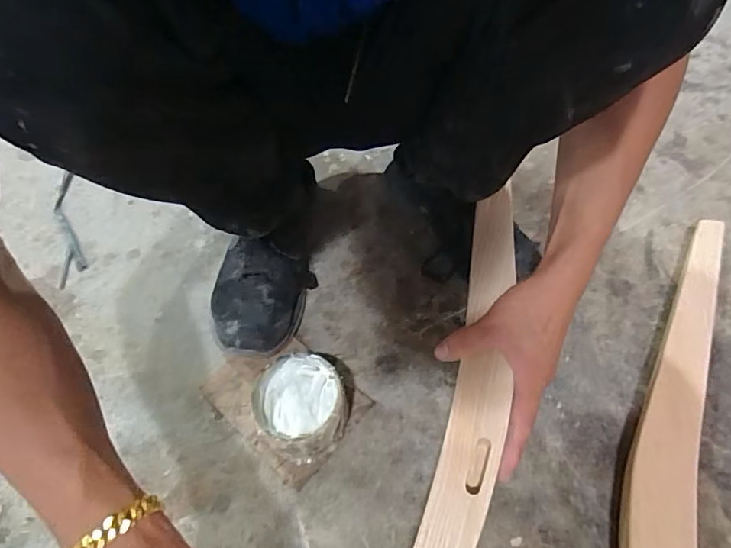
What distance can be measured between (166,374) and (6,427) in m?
0.225

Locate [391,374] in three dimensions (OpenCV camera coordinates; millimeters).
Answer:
(26, 100, 468)

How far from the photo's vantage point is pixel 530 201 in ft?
1.943

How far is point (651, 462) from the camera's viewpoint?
1.190ft

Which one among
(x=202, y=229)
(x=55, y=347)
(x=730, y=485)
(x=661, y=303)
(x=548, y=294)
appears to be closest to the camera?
(x=55, y=347)

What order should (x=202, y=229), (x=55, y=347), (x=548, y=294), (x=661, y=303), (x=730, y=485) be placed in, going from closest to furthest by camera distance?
(x=55, y=347), (x=548, y=294), (x=730, y=485), (x=661, y=303), (x=202, y=229)

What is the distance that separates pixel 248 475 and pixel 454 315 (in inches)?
10.02

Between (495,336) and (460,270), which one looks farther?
(460,270)

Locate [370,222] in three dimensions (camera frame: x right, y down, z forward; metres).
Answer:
(0.007, -0.064, 0.584)

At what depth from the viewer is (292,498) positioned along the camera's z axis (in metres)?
0.407

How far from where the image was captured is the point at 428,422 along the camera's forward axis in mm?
439

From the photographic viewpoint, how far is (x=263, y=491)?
41.4 centimetres

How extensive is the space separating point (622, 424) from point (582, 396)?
0.130 ft

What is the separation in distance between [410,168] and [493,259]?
127 mm

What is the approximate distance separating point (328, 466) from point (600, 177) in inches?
13.06

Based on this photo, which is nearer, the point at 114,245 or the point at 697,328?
the point at 697,328

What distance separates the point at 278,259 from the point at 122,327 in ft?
0.645

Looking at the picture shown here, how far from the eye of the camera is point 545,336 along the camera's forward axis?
34.9 centimetres

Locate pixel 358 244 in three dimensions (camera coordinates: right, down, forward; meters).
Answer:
(-0.008, -0.035, 0.565)

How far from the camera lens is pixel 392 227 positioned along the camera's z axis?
1.892 feet

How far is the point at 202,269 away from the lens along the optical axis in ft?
1.829

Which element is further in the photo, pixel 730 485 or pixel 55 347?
pixel 730 485

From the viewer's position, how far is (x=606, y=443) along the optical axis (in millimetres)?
418
